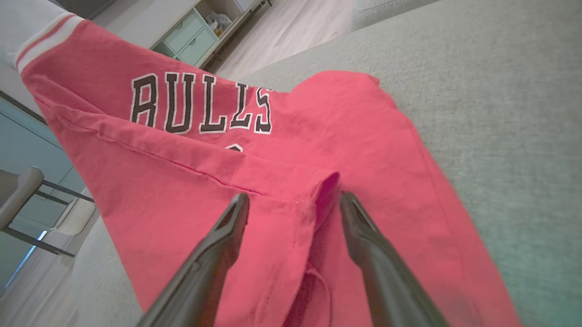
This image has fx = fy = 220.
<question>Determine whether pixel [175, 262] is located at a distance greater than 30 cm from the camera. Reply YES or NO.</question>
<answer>NO.</answer>
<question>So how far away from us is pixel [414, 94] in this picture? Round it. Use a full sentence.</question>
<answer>From the lens, pixel [414, 94] is about 14 cm away.</answer>
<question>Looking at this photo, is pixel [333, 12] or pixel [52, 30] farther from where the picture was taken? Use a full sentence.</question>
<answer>Of pixel [333, 12] and pixel [52, 30], the camera is farther from pixel [333, 12].</answer>
